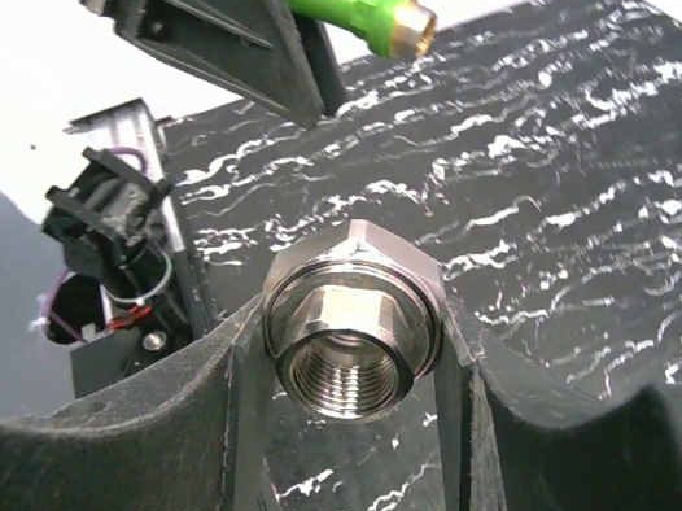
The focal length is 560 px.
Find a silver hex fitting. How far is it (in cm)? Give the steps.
Location: (354, 285)
Opposite edges: (354, 221), (354, 420)
Span in pixels = 420 − 221 = 199 px
Real span ≈ 4.6 cm
Depth = focal length × real span / span in pixels = 560 × 4.6 / 199 = 12.9 cm
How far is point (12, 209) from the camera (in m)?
0.650
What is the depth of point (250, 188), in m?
0.634
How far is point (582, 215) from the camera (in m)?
0.562
